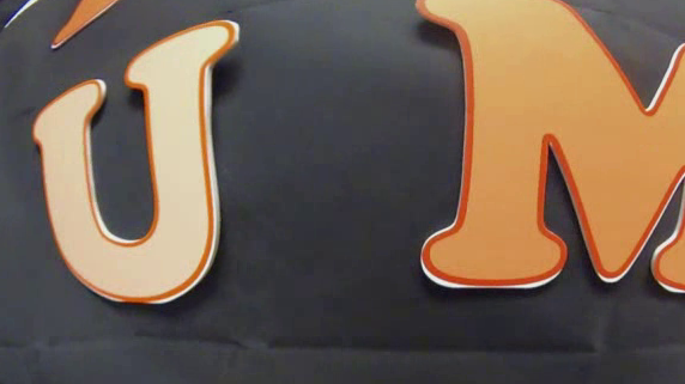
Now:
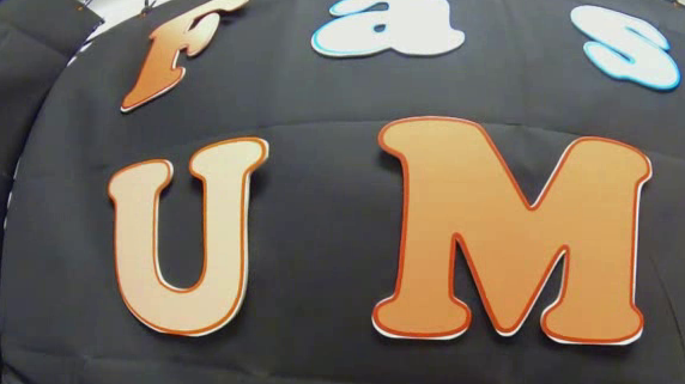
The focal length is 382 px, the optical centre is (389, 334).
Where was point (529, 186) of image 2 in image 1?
[641, 83]
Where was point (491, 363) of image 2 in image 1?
[583, 317]
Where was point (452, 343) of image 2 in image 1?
[534, 293]
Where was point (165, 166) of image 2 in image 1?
[96, 86]
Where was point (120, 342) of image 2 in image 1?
[74, 322]
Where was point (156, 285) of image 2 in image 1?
[101, 241]
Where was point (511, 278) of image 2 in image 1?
[623, 202]
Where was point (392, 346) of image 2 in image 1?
[448, 299]
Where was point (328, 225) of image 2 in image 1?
[341, 121]
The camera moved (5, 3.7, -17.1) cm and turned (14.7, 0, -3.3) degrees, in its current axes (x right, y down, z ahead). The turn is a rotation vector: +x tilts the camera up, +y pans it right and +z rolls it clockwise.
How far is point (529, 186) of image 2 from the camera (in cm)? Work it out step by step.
Same point in image 1: (641, 83)
Lens distortion: too large to triangulate
Depth by eye ≈ 44.6 cm
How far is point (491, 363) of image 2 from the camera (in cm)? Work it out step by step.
Same point in image 1: (583, 317)
Lens distortion: too large to triangulate
Depth by eye ≈ 49.7 cm
